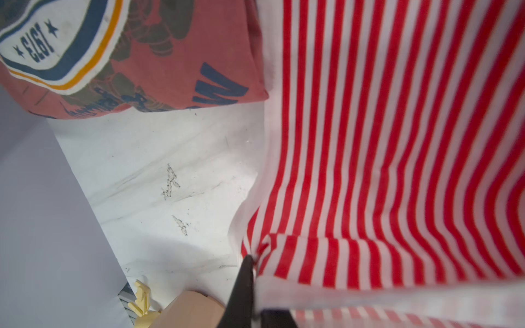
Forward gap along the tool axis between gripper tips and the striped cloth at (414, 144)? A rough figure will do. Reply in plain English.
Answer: The fingertips would come level with the striped cloth at (414, 144) after a forward move of 41 millimetres.
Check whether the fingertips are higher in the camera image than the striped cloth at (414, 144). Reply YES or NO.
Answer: NO.
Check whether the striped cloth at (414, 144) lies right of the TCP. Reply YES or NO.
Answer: YES
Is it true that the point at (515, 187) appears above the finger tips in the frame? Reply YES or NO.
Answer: YES.
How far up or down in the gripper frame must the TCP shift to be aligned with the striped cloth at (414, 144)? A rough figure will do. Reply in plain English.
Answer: In gripper coordinates, the vertical delta from the gripper's pointing axis to the striped cloth at (414, 144) is 47 millimetres up.
